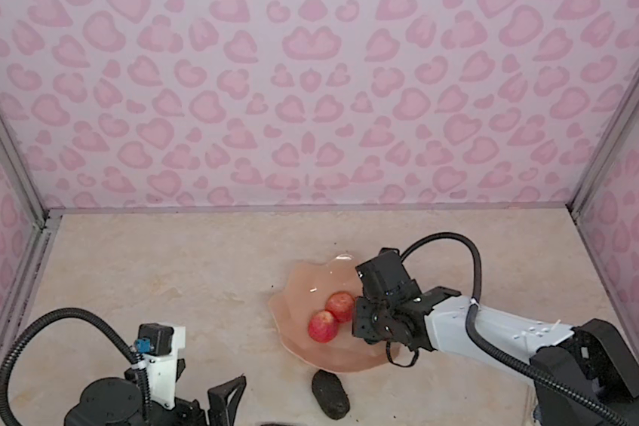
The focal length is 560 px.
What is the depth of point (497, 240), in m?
1.180
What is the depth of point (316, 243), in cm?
117.0
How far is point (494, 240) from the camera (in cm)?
118.2
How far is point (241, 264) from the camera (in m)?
1.145
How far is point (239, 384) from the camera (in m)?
0.685
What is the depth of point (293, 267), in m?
1.050
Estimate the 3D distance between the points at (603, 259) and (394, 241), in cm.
44.6
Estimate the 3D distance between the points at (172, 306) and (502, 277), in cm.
65.1
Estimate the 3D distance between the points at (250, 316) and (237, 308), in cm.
3.3
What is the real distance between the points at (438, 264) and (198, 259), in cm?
48.7
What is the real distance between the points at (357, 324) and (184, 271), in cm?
40.0
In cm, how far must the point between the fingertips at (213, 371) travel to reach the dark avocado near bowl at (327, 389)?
25.9
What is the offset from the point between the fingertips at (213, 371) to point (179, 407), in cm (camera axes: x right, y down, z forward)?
-2.5, 1.9, -10.2
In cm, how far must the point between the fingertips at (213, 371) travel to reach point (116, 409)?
21.0
